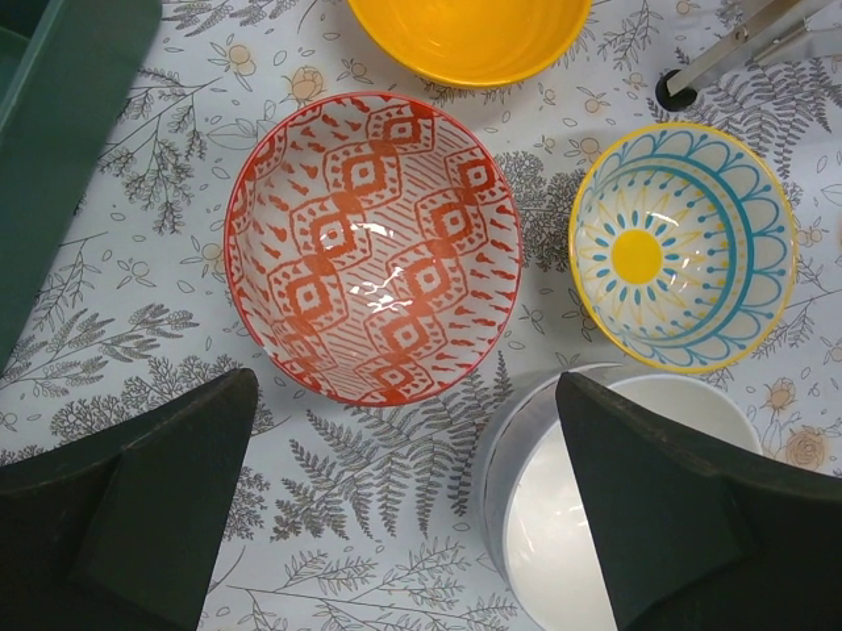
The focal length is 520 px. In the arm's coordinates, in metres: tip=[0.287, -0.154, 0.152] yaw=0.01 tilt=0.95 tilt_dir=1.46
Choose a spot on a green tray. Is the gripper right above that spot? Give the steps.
Green tray: at (71, 53)
Going straight down, the gripper lands at: (382, 374)
Gap right in the image: about -0.125 m
Gap up in the image: about 0.126 m
Image right, in the arm's axes = (cos(yaw), sin(yaw)) = (cos(0.01), sin(0.01)) = (1.000, 0.010)
Image up, in the arm's axes = (-sin(yaw), cos(yaw)) = (-0.010, 1.000)
Move = gap right * image right + gap up * image up = -0.125 * (1.000, 0.010) + 0.126 * (-0.010, 1.000) = (-0.126, 0.125) m
New position = tip + move = (0.287, -0.154) + (-0.126, 0.125) = (0.161, -0.029) m
Distance to move = sqrt((-0.126)^2 + 0.125^2) = 0.177 m
Lined up (within 0.02 m)? 0.177 >= 0.02, so no
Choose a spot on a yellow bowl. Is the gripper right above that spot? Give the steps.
Yellow bowl: at (457, 42)
Going straight down, the gripper lands at: (382, 374)
Gap right in the image: about 0.045 m
Gap up in the image: about 0.177 m
Image right, in the arm's axes = (cos(yaw), sin(yaw)) = (cos(0.01), sin(0.01)) = (1.000, 0.010)
Image up, in the arm's axes = (-sin(yaw), cos(yaw)) = (-0.010, 1.000)
Move = gap right * image right + gap up * image up = 0.045 * (1.000, 0.010) + 0.177 * (-0.010, 1.000) = (0.043, 0.177) m
New position = tip + move = (0.287, -0.154) + (0.043, 0.177) = (0.330, 0.023) m
Distance to move = sqrt(0.043^2 + 0.177^2) = 0.182 m
Lined up (within 0.02 m)? 0.182 >= 0.02, so no
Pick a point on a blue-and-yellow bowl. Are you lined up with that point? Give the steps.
Blue-and-yellow bowl: at (682, 226)
Going straight down, the gripper lands at: (382, 374)
Gap right in the image: about 0.176 m
Gap up in the image: about 0.081 m
Image right, in the arm's axes = (cos(yaw), sin(yaw)) = (cos(0.01), sin(0.01)) = (1.000, 0.010)
Image up, in the arm's axes = (-sin(yaw), cos(yaw)) = (-0.010, 1.000)
Move = gap right * image right + gap up * image up = 0.176 * (1.000, 0.010) + 0.081 * (-0.010, 1.000) = (0.175, 0.083) m
New position = tip + move = (0.287, -0.154) + (0.175, 0.083) = (0.462, -0.071) m
Distance to move = sqrt(0.175^2 + 0.083^2) = 0.194 m
Lined up (within 0.02 m)? 0.194 >= 0.02, so no
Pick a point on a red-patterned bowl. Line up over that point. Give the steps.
Red-patterned bowl: at (372, 230)
Going straight down, the gripper lands at: (382, 374)
Gap right in the image: about -0.002 m
Gap up in the image: about 0.065 m
Image right, in the arm's axes = (cos(yaw), sin(yaw)) = (cos(0.01), sin(0.01)) = (1.000, 0.010)
Image up, in the arm's axes = (-sin(yaw), cos(yaw)) = (-0.010, 1.000)
Move = gap right * image right + gap up * image up = -0.002 * (1.000, 0.010) + 0.065 * (-0.010, 1.000) = (-0.003, 0.065) m
New position = tip + move = (0.287, -0.154) + (-0.003, 0.065) = (0.284, -0.089) m
Distance to move = sqrt((-0.003)^2 + 0.065^2) = 0.065 m
Lined up before the move (within 0.02 m)? 0.065 >= 0.02, so no
